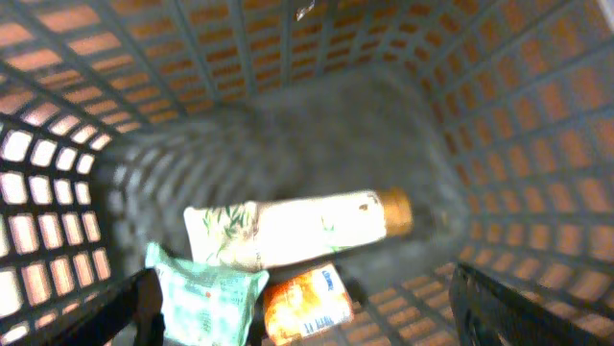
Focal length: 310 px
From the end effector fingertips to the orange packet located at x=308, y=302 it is 0.199 m.
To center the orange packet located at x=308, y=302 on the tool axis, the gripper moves 0.001 m right and 0.152 m down.
